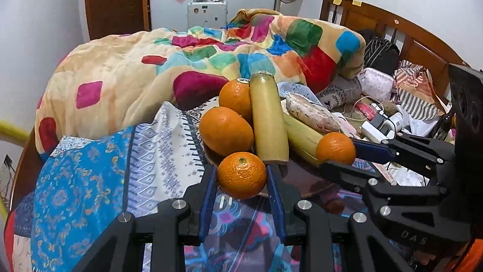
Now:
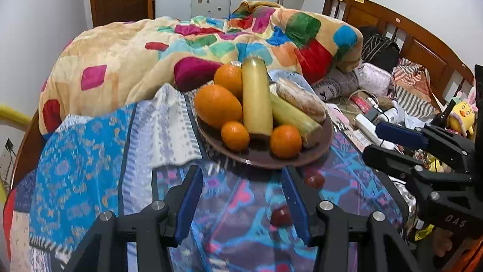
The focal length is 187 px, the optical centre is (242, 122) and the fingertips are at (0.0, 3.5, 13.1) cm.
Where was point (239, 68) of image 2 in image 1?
[247, 85]
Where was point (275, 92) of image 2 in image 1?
[286, 111]
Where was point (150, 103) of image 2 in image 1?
[149, 126]
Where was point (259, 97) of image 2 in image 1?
[272, 119]
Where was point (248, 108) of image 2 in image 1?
[260, 132]
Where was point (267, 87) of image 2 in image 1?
[279, 107]
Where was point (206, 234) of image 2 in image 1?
out of view
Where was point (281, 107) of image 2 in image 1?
[295, 128]
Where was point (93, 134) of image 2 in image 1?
[90, 162]
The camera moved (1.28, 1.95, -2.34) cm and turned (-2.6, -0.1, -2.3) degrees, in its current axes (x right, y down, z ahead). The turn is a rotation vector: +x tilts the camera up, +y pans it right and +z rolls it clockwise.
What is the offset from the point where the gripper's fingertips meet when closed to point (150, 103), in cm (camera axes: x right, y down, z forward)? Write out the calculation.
Match in image 1: (149, 126)
Lens distortion: too large to triangulate
Depth by eye: about 26.4 cm
Right of the camera: about -14.4 cm
Down from the camera: about -3.0 cm
Offset = (right, down, depth) - fingertips = (-14.4, -3.0, 26.4) - (0.0, 3.5, 13.1) = (-14.4, -6.5, 13.3) cm
Is that point where the fingertips would close? no
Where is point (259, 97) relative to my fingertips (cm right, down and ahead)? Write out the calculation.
Match in image 1: (272, 119)
Lens distortion: small
Without the rotation = (272, 119) rotated by (2.6, 0.1, 2.3) degrees = (273, 112)
Shift in y = 112 - 97 = 15 px
Pixels from centre = 112 - 122 = -10 px
Depth = (focal length * move down - pixels from centre * move ahead) / shift = (187 * 1.95 - (-10) * (-2.34)) / 15 = (364.65 - 23.4) / 15 = 341.25 / 15 = 22.8 cm
Right of the camera = (x - centre x) * depth / focal length = (259 - 242) * 22.8 / 187 = 2.1 cm
Down from the camera = (y - centre y) * depth / focal length = (97 - 122) * 22.8 / 187 = -3.0 cm
Offset = (right, down, depth) - fingertips = (2.1, -3.0, 22.8) - (0.0, 3.5, 13.1) = (2.1, -6.5, 9.7) cm
Is that point where the fingertips would close? no
